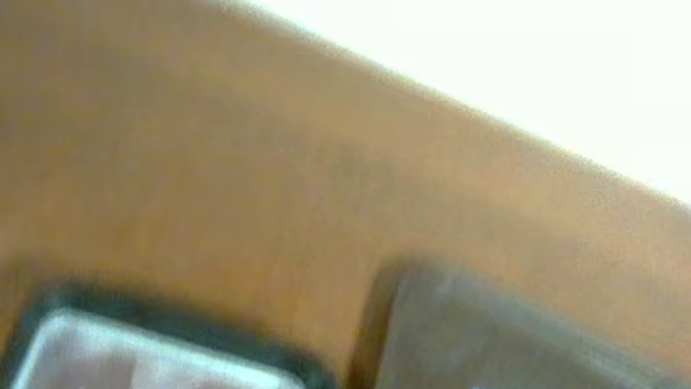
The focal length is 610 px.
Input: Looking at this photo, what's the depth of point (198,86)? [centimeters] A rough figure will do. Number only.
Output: 53
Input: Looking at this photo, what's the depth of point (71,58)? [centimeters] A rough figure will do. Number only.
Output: 49
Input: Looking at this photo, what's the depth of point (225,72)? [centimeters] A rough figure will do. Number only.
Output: 55
